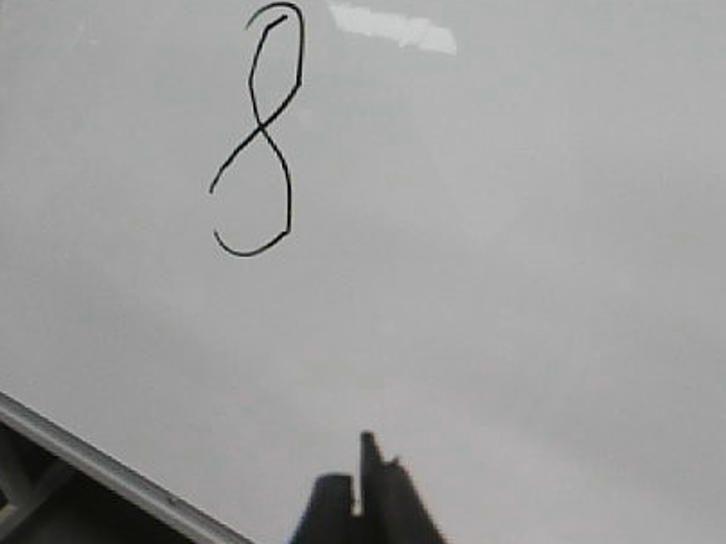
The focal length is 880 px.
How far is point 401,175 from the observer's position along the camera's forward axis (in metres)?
0.403

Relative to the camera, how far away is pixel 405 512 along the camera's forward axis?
99mm

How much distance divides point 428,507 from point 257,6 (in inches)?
10.04

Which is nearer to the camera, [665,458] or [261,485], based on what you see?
[665,458]

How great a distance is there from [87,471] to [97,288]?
0.114 meters

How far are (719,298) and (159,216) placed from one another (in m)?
0.290

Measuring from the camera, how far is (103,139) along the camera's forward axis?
1.647 ft

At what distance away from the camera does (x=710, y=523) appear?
34.1 cm

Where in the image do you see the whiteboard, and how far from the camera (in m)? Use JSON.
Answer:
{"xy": [592, 246], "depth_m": 0.357}

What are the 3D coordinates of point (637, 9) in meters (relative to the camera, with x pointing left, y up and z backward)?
(-0.104, 0.099, -0.342)

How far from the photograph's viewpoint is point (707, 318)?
0.336 m

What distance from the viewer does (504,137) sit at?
1.230ft

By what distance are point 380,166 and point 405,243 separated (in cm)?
3.8

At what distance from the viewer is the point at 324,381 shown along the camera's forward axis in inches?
17.12

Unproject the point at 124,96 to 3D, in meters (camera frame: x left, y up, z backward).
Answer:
(0.131, 0.097, -0.490)

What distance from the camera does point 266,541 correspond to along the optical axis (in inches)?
18.36

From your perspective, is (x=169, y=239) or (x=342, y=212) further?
(x=169, y=239)

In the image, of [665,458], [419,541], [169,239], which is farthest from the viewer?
[169,239]
